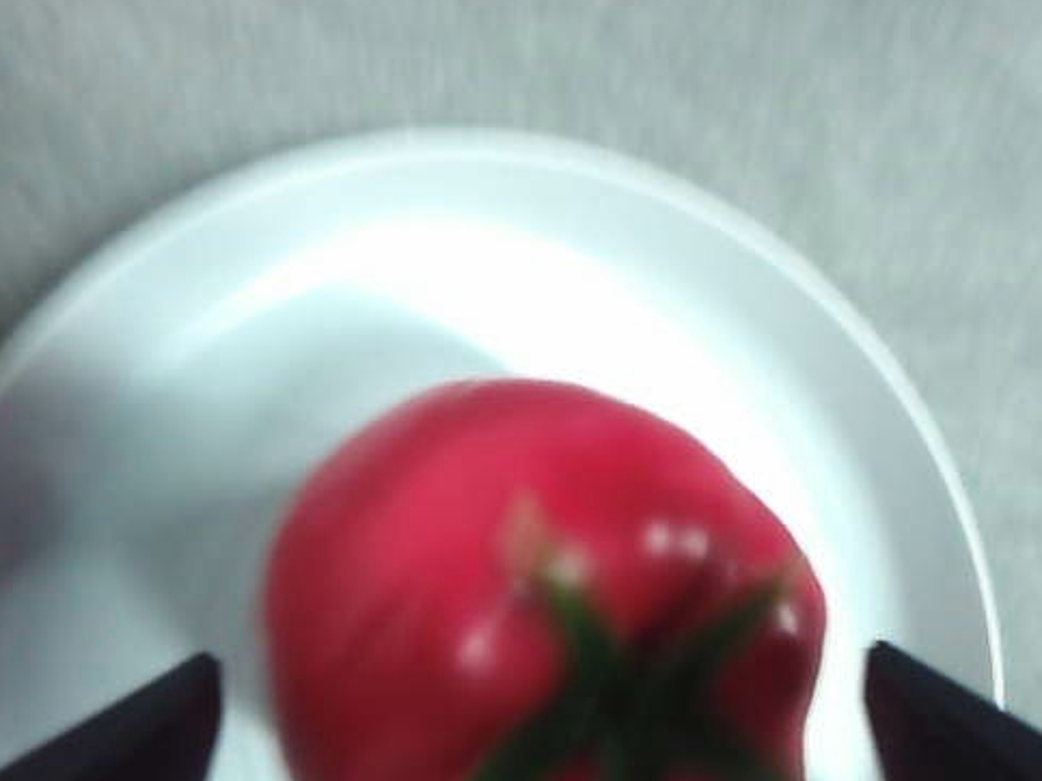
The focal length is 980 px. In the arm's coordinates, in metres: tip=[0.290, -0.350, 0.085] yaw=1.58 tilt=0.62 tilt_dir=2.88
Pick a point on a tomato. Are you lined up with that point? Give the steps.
Tomato: pixel (544, 663)
Where the gripper would land if lowered straight down: (554, 674)
Error right in the image ≈ -0.004 m
Error up in the image ≈ 0.001 m
Image right, in the arm's axes = (cos(yaw), sin(yaw)) = (cos(1.58), sin(1.58)) = (-0.009, 1.000)
Image up, in the arm's axes = (-sin(yaw), cos(yaw)) = (-1.000, -0.009)
Move = error right × image right + error up × image up = -0.004 × (-0.009, 1.000) + 0.001 × (-1.000, -0.009) = (-0.001, -0.004) m
Target = tip + move = (0.290, -0.350) + (-0.001, -0.004) = (0.289, -0.354) m
Length of the move = √((-0.001)² + (-0.004)²) = 0.004 m
Lined up (within 0.02 m)? 0.004 < 0.02, so yes
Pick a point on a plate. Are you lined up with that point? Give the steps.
Plate: pixel (124, 462)
Where the gripper would land if lowered straight down: (554, 674)
Error right in the image ≈ -0.065 m
Error up in the image ≈ 0.036 m
Image right, in the arm's axes = (cos(yaw), sin(yaw)) = (cos(1.58), sin(1.58)) = (-0.009, 1.000)
Image up, in the arm's axes = (-sin(yaw), cos(yaw)) = (-1.000, -0.009)
Move = error right × image right + error up × image up = -0.065 × (-0.009, 1.000) + 0.036 × (-1.000, -0.009) = (-0.035, -0.065) m
Target = tip + move = (0.290, -0.350) + (-0.035, -0.065) = (0.255, -0.415) m
Length of the move = √((-0.035)² + (-0.065)²) = 0.074 m
Lined up (within 0.02 m)? 0.074 ≥ 0.02, so no
